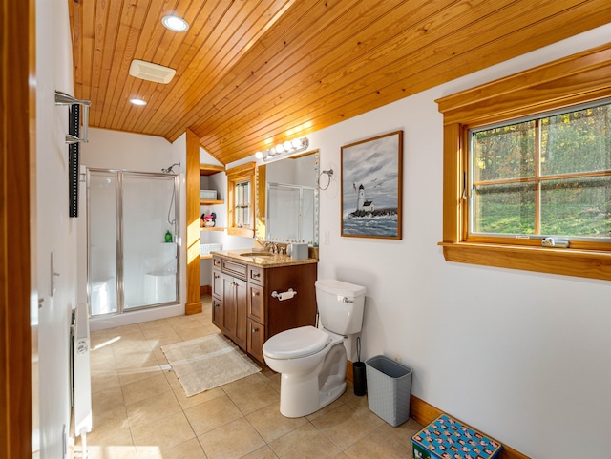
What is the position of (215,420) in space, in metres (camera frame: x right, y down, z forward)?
(-0.59, 1.25, 2.00)

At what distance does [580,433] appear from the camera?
138cm

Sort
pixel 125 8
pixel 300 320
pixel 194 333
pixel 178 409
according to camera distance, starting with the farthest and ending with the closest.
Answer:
pixel 194 333 > pixel 300 320 > pixel 178 409 > pixel 125 8

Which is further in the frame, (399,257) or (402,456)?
(399,257)

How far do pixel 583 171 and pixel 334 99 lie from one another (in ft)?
5.15

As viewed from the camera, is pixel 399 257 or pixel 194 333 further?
pixel 194 333

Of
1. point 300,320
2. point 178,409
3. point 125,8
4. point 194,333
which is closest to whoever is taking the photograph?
point 125,8

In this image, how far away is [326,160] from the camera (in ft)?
8.85

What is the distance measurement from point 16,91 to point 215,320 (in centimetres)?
330

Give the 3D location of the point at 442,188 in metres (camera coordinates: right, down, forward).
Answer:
(0.83, -0.25, 1.86)

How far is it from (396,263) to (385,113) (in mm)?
1075

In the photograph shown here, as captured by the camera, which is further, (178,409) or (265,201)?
(265,201)

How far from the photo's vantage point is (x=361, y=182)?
2.38 m

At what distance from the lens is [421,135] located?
197 cm

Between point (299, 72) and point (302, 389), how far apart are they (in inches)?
85.2

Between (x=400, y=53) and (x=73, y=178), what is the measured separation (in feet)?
6.70

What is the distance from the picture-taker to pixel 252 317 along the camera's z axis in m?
2.64

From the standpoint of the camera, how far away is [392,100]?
6.94 feet

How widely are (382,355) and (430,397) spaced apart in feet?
1.28

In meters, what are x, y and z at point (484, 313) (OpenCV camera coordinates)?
(0.99, 0.46, 1.69)

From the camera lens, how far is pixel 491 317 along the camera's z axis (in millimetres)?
1663

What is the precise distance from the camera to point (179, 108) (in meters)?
3.17

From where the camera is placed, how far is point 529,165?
62.4 inches
